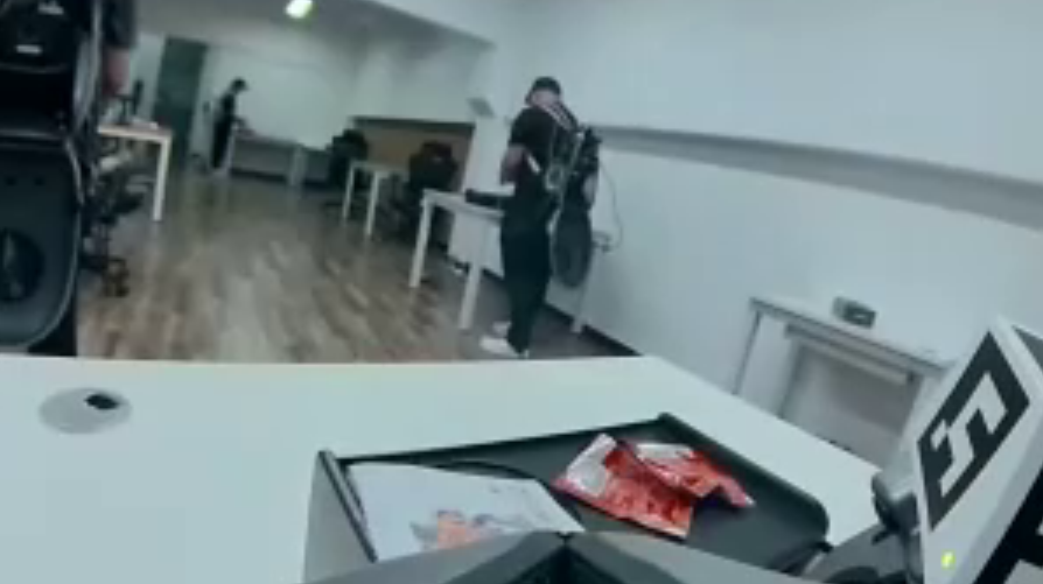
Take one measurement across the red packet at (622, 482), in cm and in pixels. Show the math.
True span ≈ 6.8 cm
Edges: (577, 459), (692, 517)
Apparent span = √((692 - 577)² + (517 - 459)²) = 129 px
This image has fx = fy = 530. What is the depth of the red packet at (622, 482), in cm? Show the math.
Distance = focal length × true span / apparent span = 530 × 6.8 / 129 = 27.9 cm
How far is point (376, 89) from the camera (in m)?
5.303
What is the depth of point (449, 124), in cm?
479.8
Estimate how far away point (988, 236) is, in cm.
175.2
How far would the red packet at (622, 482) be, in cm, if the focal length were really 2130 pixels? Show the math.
Distance = focal length × true span / apparent span = 2130 × 6.8 / 129 = 112.3 cm
